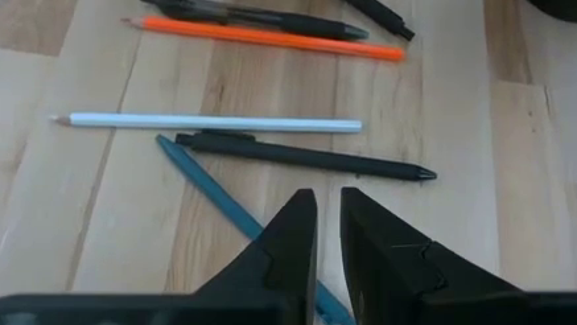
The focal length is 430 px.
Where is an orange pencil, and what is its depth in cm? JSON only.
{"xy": [155, 23], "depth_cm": 26.1}
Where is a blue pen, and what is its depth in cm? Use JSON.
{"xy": [330, 309], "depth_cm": 21.1}
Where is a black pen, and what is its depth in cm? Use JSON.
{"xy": [230, 144], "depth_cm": 23.5}
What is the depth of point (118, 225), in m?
0.220
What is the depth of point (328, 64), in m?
0.267
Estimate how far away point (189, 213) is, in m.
0.226
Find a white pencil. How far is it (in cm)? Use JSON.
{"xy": [81, 119], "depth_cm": 23.3}
